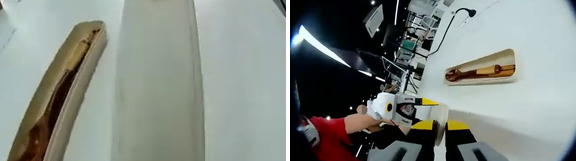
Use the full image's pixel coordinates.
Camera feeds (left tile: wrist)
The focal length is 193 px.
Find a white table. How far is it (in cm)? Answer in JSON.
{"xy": [262, 84], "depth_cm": 20.1}
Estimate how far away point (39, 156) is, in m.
0.14
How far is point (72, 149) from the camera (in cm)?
16.7
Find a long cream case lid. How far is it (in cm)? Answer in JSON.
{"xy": [156, 138], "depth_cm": 10.0}
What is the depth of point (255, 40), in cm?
24.3
